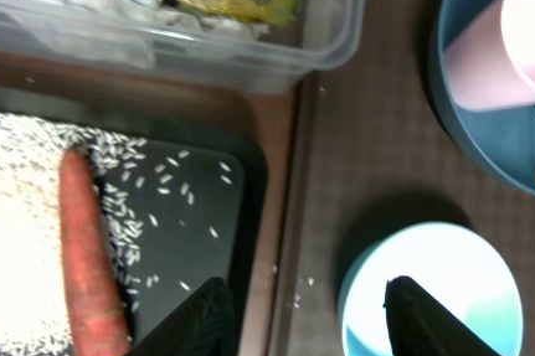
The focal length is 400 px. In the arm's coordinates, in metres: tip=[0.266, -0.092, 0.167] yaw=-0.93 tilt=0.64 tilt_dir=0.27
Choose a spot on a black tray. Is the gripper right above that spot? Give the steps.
Black tray: at (188, 256)
Where the gripper would land: (233, 240)
Error right in the image ~ -0.028 m
Error up in the image ~ -0.009 m
Image right, in the arm's axes = (cos(yaw), sin(yaw)) = (cos(-0.93), sin(-0.93)) = (0.598, -0.802)
Image up, in the arm's axes = (-sin(yaw), cos(yaw)) = (0.802, 0.598)
Move = error right * image right + error up * image up = -0.028 * (0.598, -0.802) + (-0.009) * (0.802, 0.598) = (-0.024, 0.017) m
New position = tip + move = (0.266, -0.092) + (-0.024, 0.017) = (0.242, -0.075) m
Length of the move = sqrt((-0.024)**2 + 0.017**2) = 0.029 m
Lined up (within 0.02 m)? 0.029 >= 0.02, so no
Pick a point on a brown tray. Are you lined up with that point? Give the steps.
Brown tray: at (384, 175)
Where the gripper would land: (233, 240)
Error right in the image ~ 0.106 m
Error up in the image ~ 0.045 m
Image right, in the arm's axes = (cos(yaw), sin(yaw)) = (cos(-0.93), sin(-0.93)) = (0.598, -0.802)
Image up, in the arm's axes = (-sin(yaw), cos(yaw)) = (0.802, 0.598)
Move = error right * image right + error up * image up = 0.106 * (0.598, -0.802) + 0.045 * (0.802, 0.598) = (0.099, -0.058) m
New position = tip + move = (0.266, -0.092) + (0.099, -0.058) = (0.365, -0.150) m
Length of the move = sqrt(0.099**2 + (-0.058)**2) = 0.115 m
Lined up (within 0.02 m)? 0.115 >= 0.02, so no
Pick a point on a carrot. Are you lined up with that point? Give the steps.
Carrot: at (99, 333)
Where the gripper would land: (233, 240)
Error right in the image ~ -0.072 m
Error up in the image ~ -0.046 m
Image right, in the arm's axes = (cos(yaw), sin(yaw)) = (cos(-0.93), sin(-0.93)) = (0.598, -0.802)
Image up, in the arm's axes = (-sin(yaw), cos(yaw)) = (0.802, 0.598)
Move = error right * image right + error up * image up = -0.072 * (0.598, -0.802) + (-0.046) * (0.802, 0.598) = (-0.080, 0.030) m
New position = tip + move = (0.266, -0.092) + (-0.080, 0.030) = (0.186, -0.062) m
Length of the move = sqrt((-0.080)**2 + 0.030**2) = 0.085 m
Lined up (within 0.02 m)? 0.085 >= 0.02, so no
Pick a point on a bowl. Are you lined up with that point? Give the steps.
Bowl: at (433, 252)
Where the gripper would land: (233, 240)
Error right in the image ~ 0.133 m
Error up in the image ~ -0.007 m
Image right, in the arm's axes = (cos(yaw), sin(yaw)) = (cos(-0.93), sin(-0.93)) = (0.598, -0.802)
Image up, in the arm's axes = (-sin(yaw), cos(yaw)) = (0.802, 0.598)
Move = error right * image right + error up * image up = 0.133 * (0.598, -0.802) + (-0.007) * (0.802, 0.598) = (0.074, -0.111) m
New position = tip + move = (0.266, -0.092) + (0.074, -0.111) = (0.340, -0.203) m
Length of the move = sqrt(0.074**2 + (-0.111)**2) = 0.133 m
Lined up (within 0.02 m)? 0.133 >= 0.02, so no
